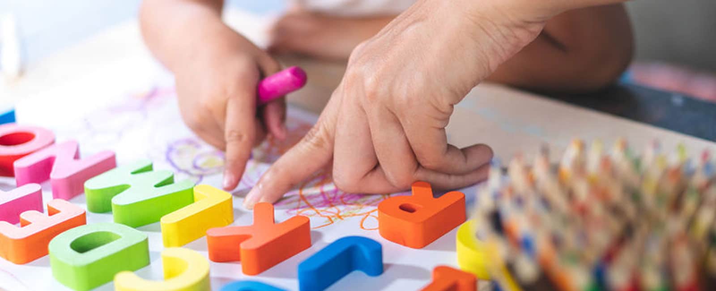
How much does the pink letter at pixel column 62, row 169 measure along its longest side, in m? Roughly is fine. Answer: 0.05 m.
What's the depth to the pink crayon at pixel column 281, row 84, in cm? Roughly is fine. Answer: 56 cm.
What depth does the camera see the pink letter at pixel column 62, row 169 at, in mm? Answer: 536 mm.
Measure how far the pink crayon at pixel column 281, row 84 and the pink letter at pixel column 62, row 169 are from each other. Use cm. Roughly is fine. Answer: 11 cm.
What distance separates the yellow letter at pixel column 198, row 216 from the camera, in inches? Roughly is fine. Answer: 19 in.
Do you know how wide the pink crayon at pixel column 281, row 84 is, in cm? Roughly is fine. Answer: 1 cm.
